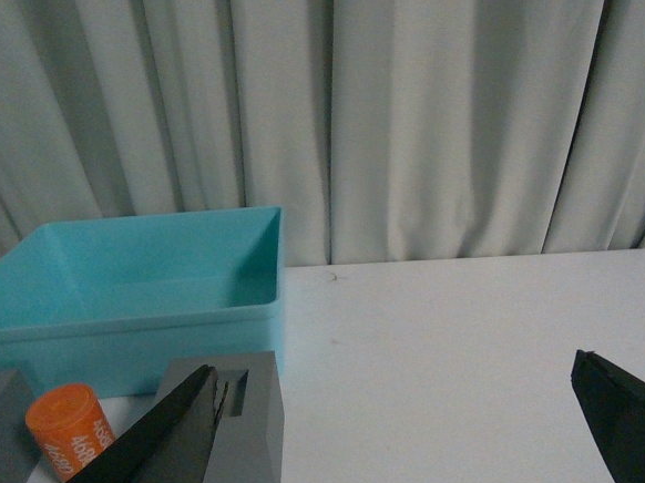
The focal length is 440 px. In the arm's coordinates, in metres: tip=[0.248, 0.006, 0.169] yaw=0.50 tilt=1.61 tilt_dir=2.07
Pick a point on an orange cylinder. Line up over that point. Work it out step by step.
Orange cylinder: pixel (67, 420)
Going straight down, the gripper lands: below the image
Error right in the image ~ -0.219 m
Error up in the image ~ 0.155 m
Image right, in the arm's axes = (cos(yaw), sin(yaw)) = (cos(0.50), sin(0.50)) = (0.878, 0.479)
Image up, in the arm's axes = (-sin(yaw), cos(yaw)) = (-0.479, 0.878)
Move = error right * image right + error up * image up = -0.219 * (0.878, 0.479) + 0.155 * (-0.479, 0.878) = (-0.267, 0.031) m
Target = tip + move = (0.248, 0.006) + (-0.267, 0.031) = (-0.019, 0.037) m
Distance to move = sqrt((-0.267)**2 + 0.031**2) = 0.269 m
Already lined up (within 0.02 m)? 0.269 >= 0.02, so no
